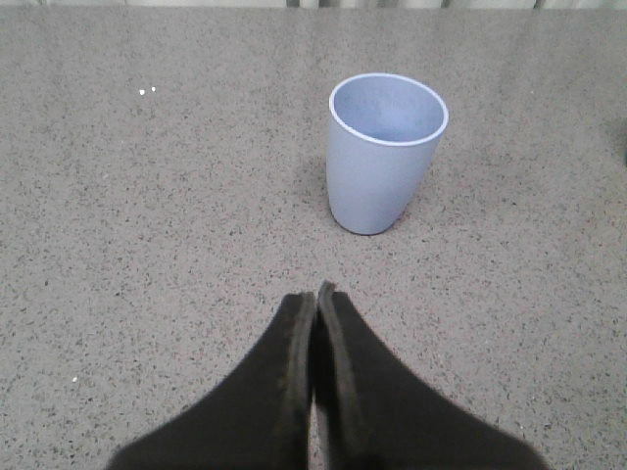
the surface at <29, 173> range from camera - 0.389 m
estimated depth of the surface at <369, 427> - 0.064 m
the surface at <531, 355> camera depth - 0.320 m
distant one of the surface at <450, 414>, the surface at <222, 73> - The surface at <222, 73>
depth to the surface at <110, 282> - 0.330 m
